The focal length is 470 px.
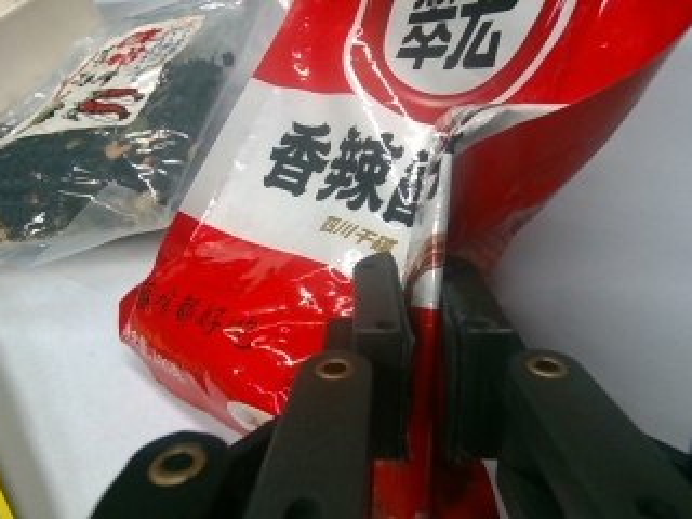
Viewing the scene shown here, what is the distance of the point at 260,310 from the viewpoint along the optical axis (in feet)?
0.40

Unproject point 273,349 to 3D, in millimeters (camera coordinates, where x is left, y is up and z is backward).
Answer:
(17, -21, -110)

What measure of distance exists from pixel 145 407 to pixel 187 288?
46 millimetres

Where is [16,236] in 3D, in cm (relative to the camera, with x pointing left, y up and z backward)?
(14.9, 1.0, -22.1)

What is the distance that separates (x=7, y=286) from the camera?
0.22 m

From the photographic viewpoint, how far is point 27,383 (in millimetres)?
180

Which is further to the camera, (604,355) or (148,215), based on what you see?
(148,215)

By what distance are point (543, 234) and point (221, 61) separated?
200mm

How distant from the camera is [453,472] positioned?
81 millimetres

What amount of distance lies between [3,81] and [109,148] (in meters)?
0.21

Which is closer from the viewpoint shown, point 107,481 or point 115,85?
point 107,481

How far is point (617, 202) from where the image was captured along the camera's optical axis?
14.7 centimetres

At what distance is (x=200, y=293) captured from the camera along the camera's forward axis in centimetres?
13.9

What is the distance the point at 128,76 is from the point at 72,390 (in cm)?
17.3

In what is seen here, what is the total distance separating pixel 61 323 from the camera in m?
0.20

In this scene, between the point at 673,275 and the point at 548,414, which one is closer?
the point at 548,414

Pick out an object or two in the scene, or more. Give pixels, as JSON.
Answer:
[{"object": "glossy red-and-white plastic snack bag", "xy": [368, 163]}]

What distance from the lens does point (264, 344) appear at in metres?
0.11
